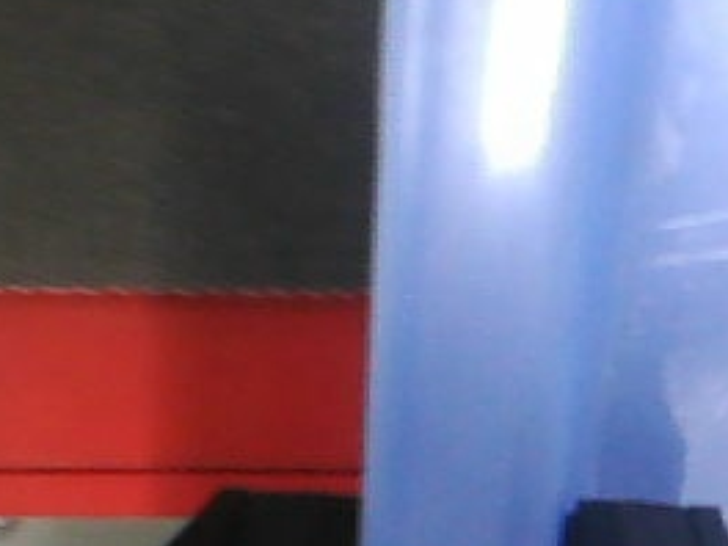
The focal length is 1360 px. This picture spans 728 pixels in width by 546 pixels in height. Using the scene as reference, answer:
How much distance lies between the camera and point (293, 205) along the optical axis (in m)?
0.235

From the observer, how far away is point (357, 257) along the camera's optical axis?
0.757 feet

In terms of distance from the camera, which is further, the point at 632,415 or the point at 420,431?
the point at 632,415

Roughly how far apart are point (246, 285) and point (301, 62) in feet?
0.130

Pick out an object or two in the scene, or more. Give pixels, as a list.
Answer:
- red bar (31, 403)

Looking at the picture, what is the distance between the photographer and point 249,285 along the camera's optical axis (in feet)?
0.778

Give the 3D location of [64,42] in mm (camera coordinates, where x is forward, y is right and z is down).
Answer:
(238, -51, -39)

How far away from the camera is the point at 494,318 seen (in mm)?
97

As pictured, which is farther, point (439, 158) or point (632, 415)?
point (632, 415)

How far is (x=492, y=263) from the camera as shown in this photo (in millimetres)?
96

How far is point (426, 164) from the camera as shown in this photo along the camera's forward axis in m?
0.095

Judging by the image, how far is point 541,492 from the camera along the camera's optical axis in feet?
0.327

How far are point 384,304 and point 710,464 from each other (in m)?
0.056

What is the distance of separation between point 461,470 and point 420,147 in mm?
23

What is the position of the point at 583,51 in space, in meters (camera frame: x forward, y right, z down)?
(0.113, 0.018, -0.019)

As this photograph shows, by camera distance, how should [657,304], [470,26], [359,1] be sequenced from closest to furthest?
1. [470,26]
2. [657,304]
3. [359,1]

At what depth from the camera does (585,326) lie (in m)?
0.141

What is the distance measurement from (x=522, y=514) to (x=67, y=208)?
0.530 ft
